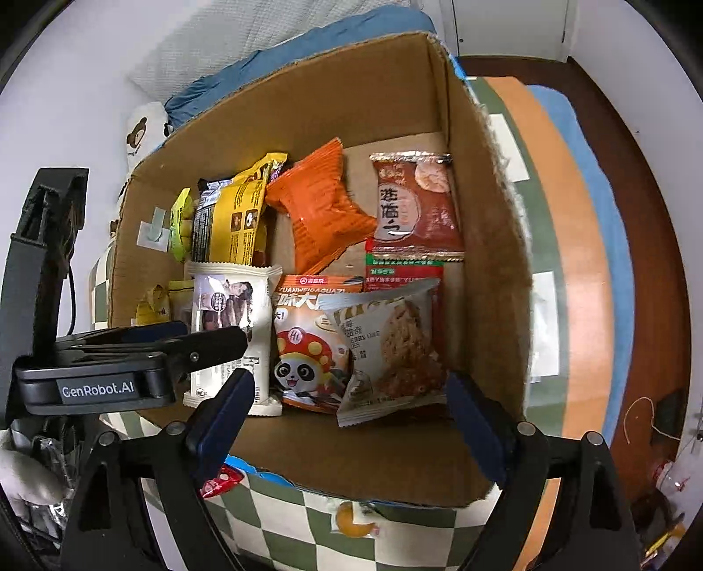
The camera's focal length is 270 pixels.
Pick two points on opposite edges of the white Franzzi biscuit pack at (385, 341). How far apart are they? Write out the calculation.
Real size ≈ 8.0 cm
Opposite edges: (378, 290), (396, 410)
Size in pixels = sqrt((396 - 378)^2 + (410 - 290)^2) = 121 px
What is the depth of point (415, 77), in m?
0.14
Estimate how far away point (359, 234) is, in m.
0.20
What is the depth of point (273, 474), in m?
0.11
